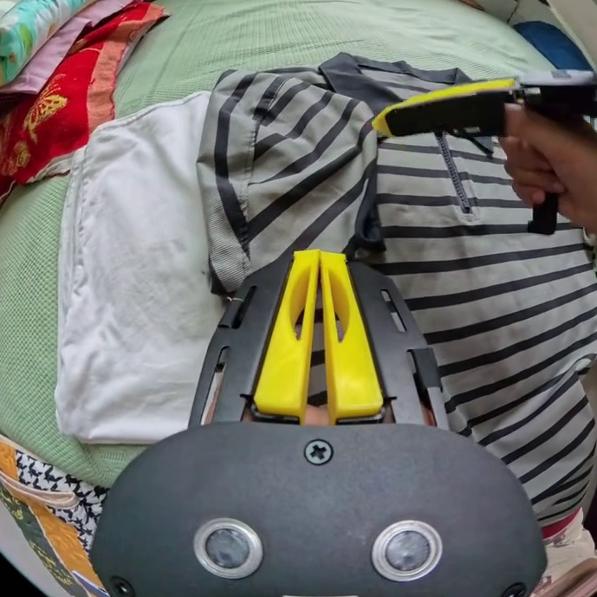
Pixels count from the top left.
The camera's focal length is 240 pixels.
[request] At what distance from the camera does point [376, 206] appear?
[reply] 21.8 centimetres.
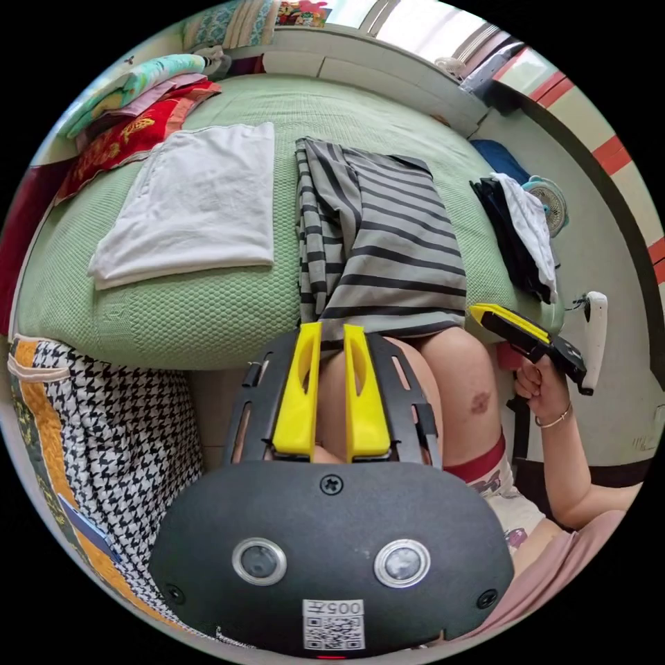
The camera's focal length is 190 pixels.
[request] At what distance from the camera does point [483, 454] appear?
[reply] 21.0 centimetres.
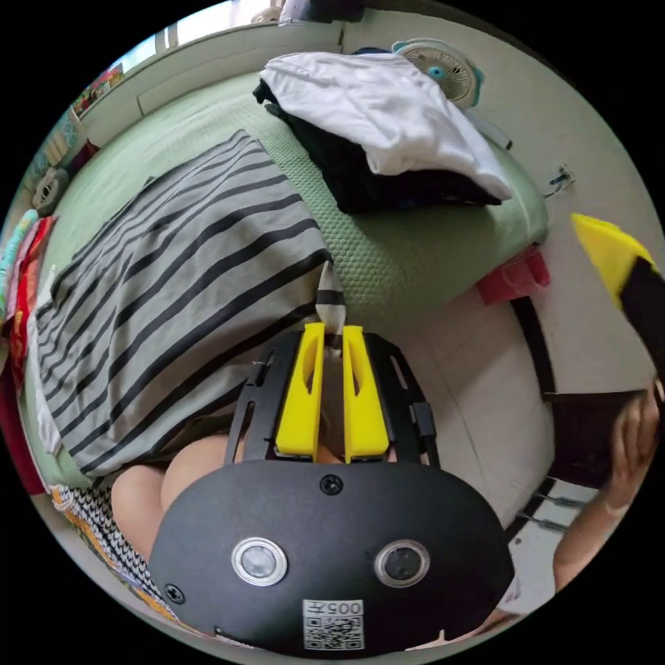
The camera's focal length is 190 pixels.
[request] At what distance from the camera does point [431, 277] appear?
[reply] 23.1 centimetres.
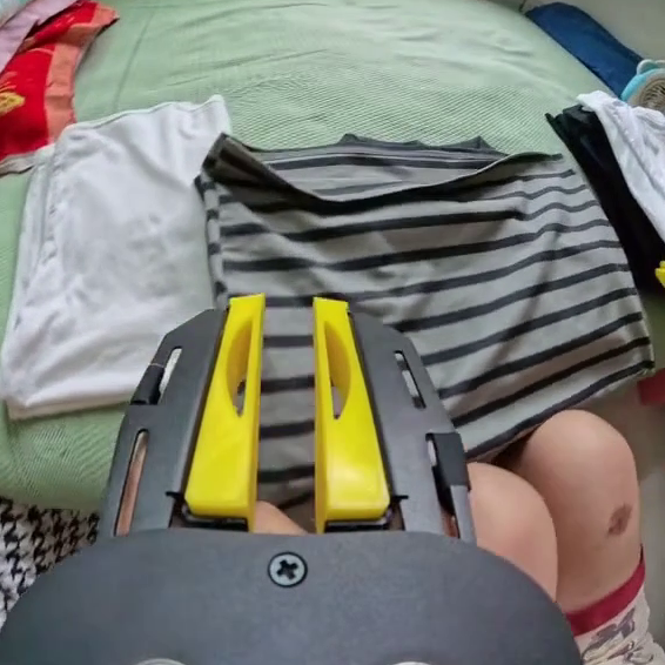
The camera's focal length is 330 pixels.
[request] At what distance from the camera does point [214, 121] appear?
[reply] 35.5 centimetres.
